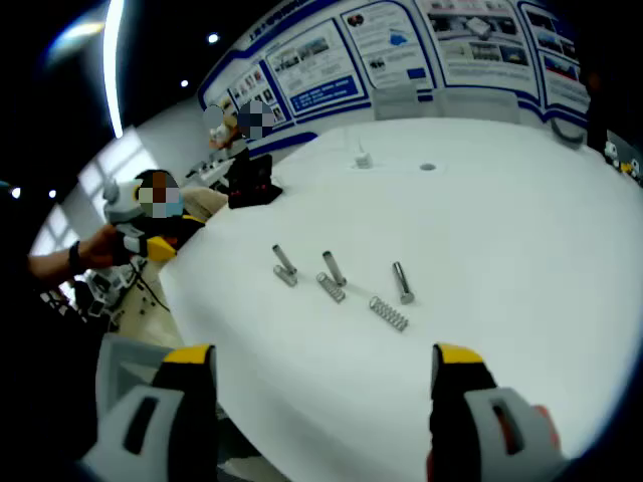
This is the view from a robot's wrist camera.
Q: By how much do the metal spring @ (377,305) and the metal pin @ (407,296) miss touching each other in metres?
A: roughly 0.011 m
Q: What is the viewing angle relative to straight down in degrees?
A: roughly 54 deg
